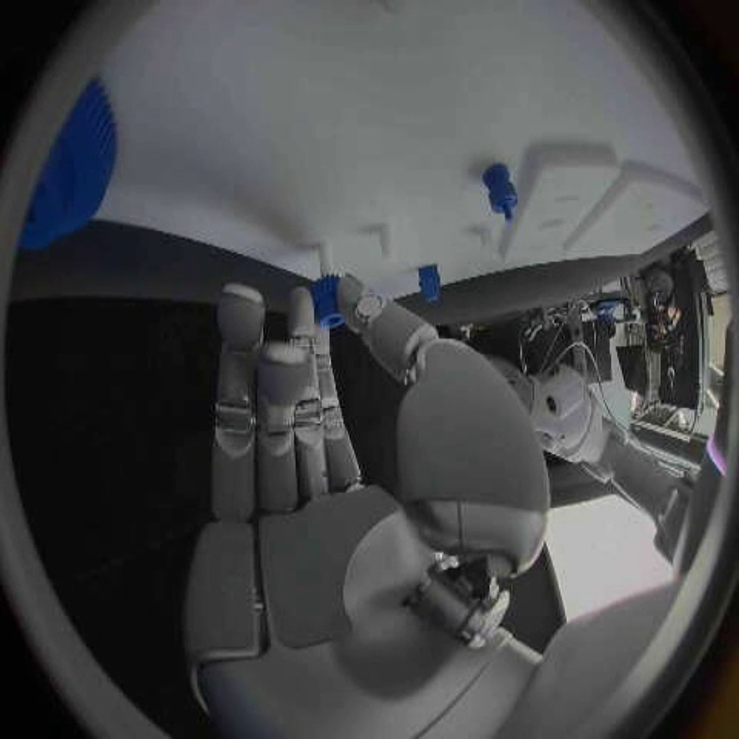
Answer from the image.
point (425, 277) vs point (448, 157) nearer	point (448, 157)
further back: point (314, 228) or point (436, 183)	point (314, 228)
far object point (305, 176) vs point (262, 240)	point (262, 240)
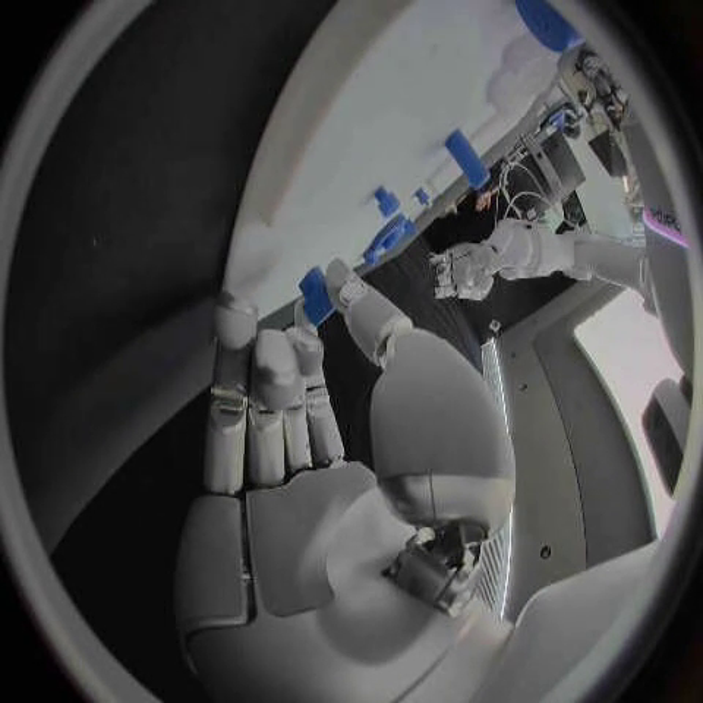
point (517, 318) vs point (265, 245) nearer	point (265, 245)
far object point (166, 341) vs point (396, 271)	point (396, 271)
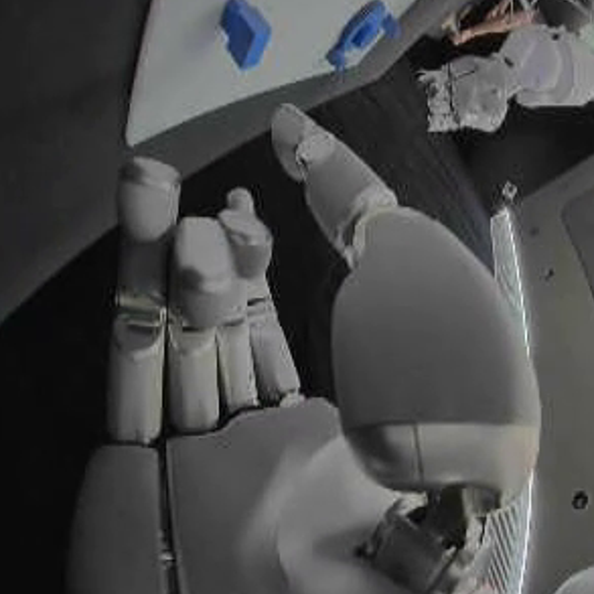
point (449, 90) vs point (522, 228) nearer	point (449, 90)
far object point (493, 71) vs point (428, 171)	point (428, 171)
